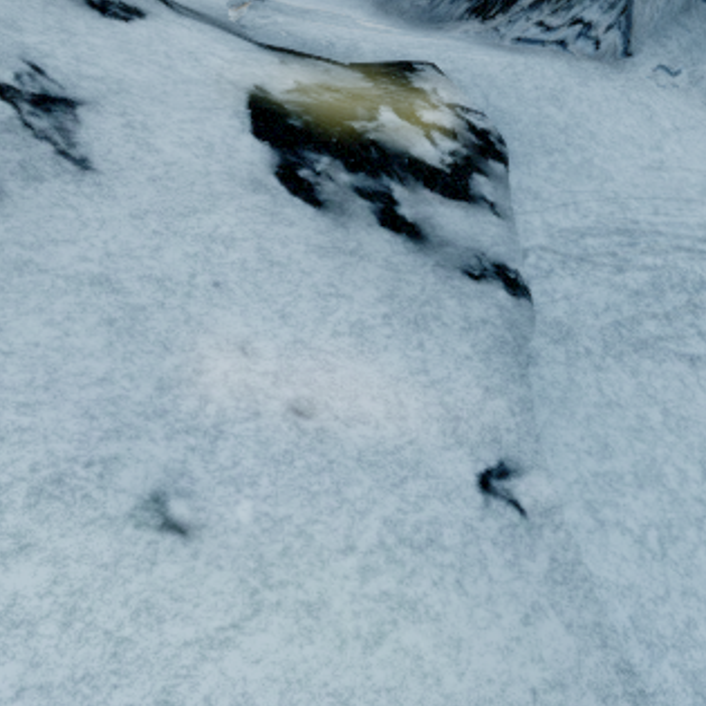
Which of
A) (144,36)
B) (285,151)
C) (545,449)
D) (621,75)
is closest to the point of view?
(545,449)

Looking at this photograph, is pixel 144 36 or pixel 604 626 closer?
pixel 604 626

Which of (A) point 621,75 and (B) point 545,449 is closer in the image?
(B) point 545,449

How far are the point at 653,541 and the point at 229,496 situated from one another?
1.46 metres

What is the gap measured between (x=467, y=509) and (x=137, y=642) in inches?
44.3

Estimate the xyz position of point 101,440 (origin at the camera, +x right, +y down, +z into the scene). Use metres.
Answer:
(-0.68, 0.22, 2.01)

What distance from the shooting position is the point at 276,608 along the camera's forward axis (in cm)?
192

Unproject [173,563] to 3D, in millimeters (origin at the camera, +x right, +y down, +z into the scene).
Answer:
(-441, 494, 1871)

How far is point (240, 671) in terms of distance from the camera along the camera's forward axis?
1765 mm

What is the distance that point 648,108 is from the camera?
5568mm

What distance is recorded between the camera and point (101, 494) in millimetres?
1907

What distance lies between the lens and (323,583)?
2024 millimetres

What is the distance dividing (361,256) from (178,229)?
0.86m

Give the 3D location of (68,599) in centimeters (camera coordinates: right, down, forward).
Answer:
(-63, 52, 169)

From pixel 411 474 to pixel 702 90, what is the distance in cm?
528

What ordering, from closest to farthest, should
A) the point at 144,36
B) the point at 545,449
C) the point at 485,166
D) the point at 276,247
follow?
the point at 545,449 < the point at 276,247 < the point at 144,36 < the point at 485,166

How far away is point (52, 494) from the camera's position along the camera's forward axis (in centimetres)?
185

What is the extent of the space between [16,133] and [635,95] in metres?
4.92

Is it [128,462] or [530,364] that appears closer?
[128,462]

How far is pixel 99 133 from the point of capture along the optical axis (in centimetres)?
296

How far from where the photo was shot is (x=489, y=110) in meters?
5.07

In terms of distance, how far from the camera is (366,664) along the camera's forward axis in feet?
6.28

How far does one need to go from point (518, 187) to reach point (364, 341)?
2104 mm
